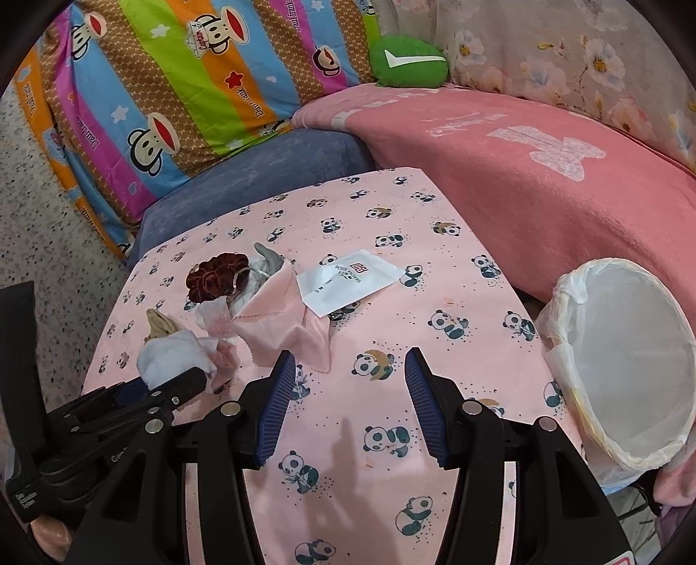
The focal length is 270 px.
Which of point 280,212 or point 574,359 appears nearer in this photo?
point 574,359

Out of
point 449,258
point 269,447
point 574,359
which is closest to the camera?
point 269,447

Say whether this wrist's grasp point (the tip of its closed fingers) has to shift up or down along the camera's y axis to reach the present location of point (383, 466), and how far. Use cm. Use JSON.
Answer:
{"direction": "down", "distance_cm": 9.0}

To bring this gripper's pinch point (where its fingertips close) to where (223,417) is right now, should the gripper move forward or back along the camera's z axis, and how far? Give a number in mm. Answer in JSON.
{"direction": "back", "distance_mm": 57}

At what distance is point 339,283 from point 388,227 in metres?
0.127

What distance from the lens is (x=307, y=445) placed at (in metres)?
0.188

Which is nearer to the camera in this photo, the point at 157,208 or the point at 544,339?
the point at 544,339

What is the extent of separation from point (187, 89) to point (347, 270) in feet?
2.889

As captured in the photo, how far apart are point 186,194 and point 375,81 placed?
0.953 m

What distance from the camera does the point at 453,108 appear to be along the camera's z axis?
57.4 cm

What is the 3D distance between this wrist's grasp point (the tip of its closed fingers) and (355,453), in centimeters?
9.7

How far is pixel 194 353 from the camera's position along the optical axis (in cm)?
17.0

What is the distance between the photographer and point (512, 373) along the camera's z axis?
0.607ft

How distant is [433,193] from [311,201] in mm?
198

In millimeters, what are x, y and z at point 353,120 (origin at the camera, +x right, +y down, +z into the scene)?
(10, -491, 658)

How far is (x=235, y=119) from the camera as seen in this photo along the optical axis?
0.755 metres

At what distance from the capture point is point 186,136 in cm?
68.6

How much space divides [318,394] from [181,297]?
273mm

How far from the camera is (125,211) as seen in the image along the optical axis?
678 mm

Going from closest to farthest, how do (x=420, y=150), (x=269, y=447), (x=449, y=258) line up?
(x=269, y=447) < (x=449, y=258) < (x=420, y=150)

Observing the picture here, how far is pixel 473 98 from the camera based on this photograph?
65.1 centimetres

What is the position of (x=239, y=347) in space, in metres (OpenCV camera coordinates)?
(-0.117, 0.058, 0.265)

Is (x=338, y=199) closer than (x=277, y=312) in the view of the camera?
No

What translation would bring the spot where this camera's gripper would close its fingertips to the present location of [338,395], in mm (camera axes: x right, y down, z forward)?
(-10, 48, 83)

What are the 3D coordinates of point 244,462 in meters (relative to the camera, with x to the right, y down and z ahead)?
(-0.031, 0.050, 0.064)

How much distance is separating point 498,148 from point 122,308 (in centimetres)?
75.8

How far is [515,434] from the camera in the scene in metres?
0.068
